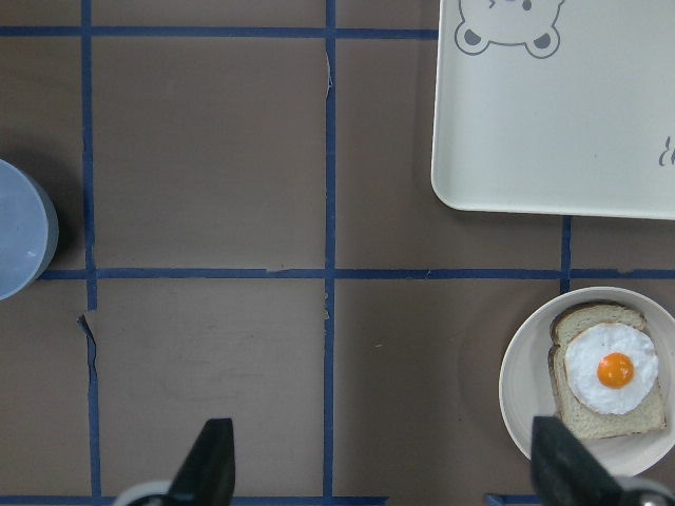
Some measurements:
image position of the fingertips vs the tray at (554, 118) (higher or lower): lower
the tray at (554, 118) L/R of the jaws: right
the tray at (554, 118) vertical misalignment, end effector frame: 6.1 inches up
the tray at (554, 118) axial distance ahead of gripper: 13.7 inches
